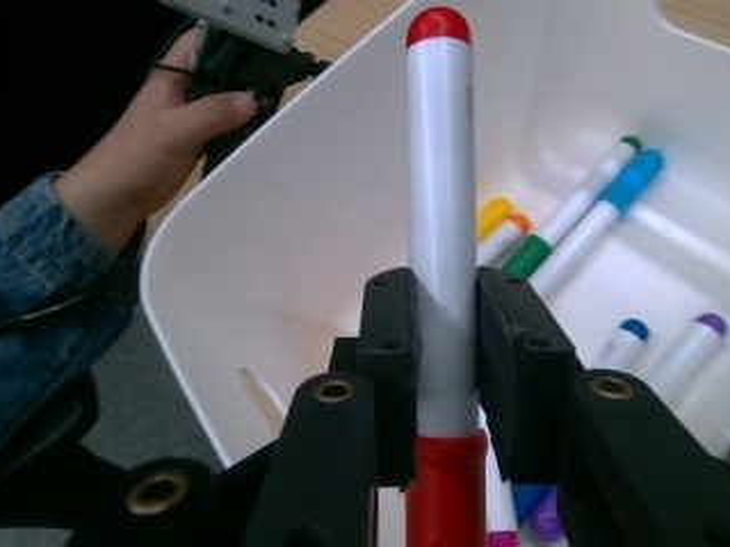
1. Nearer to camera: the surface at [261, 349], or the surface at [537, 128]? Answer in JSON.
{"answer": "surface at [261, 349]"}
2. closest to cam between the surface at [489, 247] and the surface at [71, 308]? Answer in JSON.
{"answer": "surface at [489, 247]"}
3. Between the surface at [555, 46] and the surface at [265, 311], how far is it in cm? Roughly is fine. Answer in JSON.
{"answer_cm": 21}
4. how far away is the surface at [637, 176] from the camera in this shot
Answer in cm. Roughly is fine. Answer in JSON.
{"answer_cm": 27}
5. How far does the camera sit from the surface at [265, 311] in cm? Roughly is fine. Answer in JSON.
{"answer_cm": 25}
